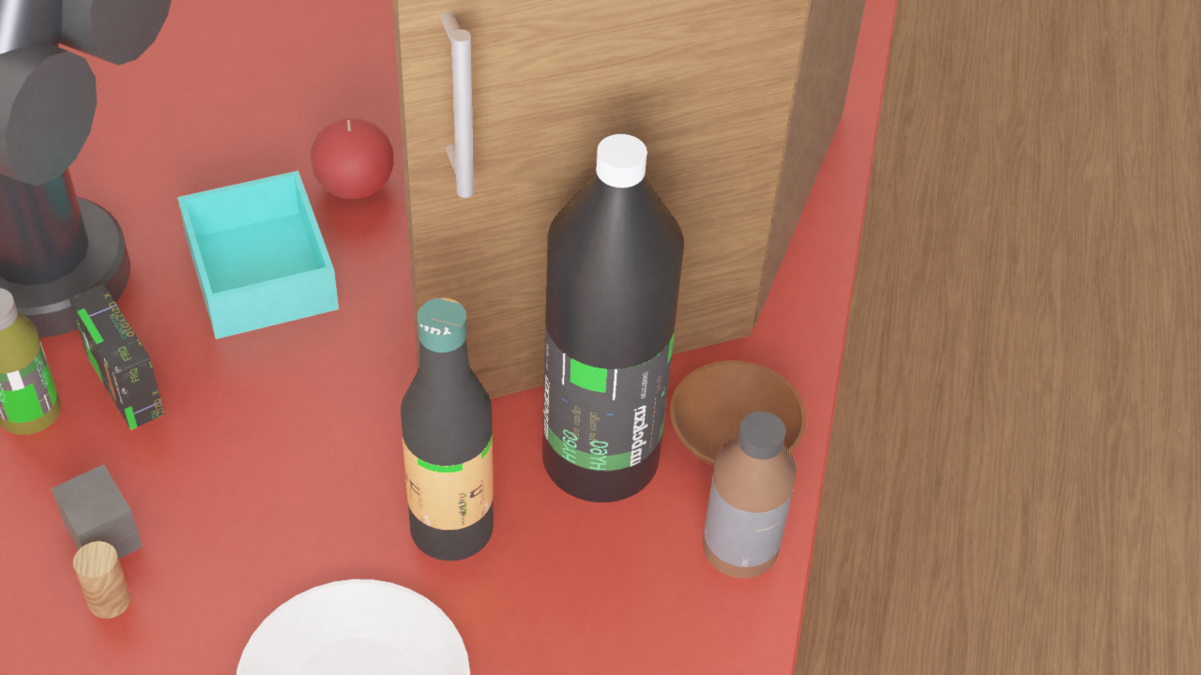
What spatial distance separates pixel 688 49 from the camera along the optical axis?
1075mm

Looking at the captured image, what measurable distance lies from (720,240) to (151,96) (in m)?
0.568

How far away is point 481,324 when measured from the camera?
47.73 inches

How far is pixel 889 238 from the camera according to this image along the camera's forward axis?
2.542 metres

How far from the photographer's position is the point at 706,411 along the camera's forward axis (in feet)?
4.199

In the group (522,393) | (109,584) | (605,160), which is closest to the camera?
(605,160)

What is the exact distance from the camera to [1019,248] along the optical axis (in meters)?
2.539

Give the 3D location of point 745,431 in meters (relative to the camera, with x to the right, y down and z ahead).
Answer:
(0.095, 0.062, 1.101)

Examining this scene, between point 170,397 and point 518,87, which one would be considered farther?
point 170,397

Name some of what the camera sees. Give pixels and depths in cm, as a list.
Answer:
- bottle (448, 441): 108.3 cm
- bowl (727, 400): 128.6 cm

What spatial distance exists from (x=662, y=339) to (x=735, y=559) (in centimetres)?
17.4

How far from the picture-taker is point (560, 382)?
1.142 meters

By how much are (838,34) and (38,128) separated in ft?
1.948

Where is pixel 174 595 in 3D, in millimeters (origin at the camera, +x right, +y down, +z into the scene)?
(-295, 179, 1163)

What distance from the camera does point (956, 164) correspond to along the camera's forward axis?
8.704 feet

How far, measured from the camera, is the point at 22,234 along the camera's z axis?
1253 mm

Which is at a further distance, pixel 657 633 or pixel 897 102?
pixel 897 102

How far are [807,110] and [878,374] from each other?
1.168 m
